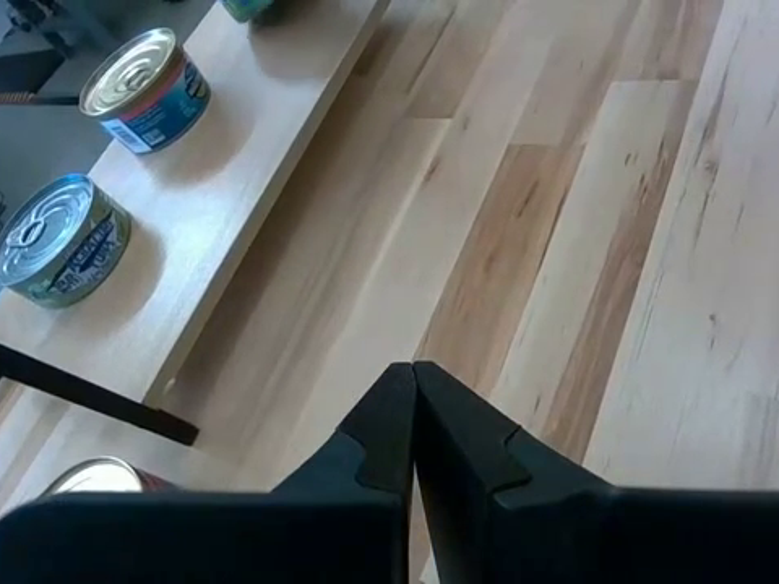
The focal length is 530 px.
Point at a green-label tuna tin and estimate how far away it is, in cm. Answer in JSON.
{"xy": [64, 237], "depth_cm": 31.3}
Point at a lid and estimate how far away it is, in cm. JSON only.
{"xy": [129, 72], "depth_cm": 37.0}
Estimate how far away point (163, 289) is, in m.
0.302
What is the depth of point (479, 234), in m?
0.282
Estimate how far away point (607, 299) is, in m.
0.235
